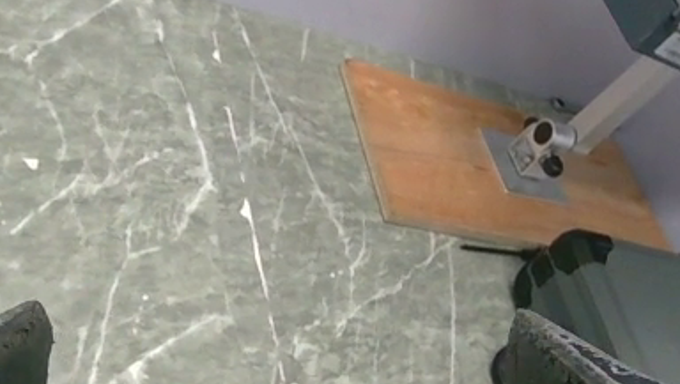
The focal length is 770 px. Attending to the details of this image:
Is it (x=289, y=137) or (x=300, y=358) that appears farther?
(x=289, y=137)

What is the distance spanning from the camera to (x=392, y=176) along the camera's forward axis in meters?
0.771

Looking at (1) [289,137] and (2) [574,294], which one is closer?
(2) [574,294]

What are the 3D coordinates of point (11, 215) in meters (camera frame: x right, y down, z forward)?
(-0.233, 0.016, 0.532)

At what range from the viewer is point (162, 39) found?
739 millimetres

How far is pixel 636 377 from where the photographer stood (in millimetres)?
107

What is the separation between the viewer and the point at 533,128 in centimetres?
87.8

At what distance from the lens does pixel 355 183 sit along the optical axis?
0.751 m

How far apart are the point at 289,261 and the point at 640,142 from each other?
667 millimetres

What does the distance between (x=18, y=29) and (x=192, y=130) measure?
0.556ft

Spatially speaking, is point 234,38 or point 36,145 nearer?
point 36,145

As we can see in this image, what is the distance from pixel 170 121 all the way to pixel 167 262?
0.154 meters

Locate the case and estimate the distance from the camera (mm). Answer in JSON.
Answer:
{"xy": [659, 315], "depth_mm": 688}

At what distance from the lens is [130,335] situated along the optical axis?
0.518 metres

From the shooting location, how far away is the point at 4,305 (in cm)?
48.5

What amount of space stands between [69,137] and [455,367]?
0.376 metres

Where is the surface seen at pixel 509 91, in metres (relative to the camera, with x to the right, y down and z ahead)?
(0.224, -0.133, 1.037)

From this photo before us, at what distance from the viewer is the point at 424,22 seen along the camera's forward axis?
0.920 metres
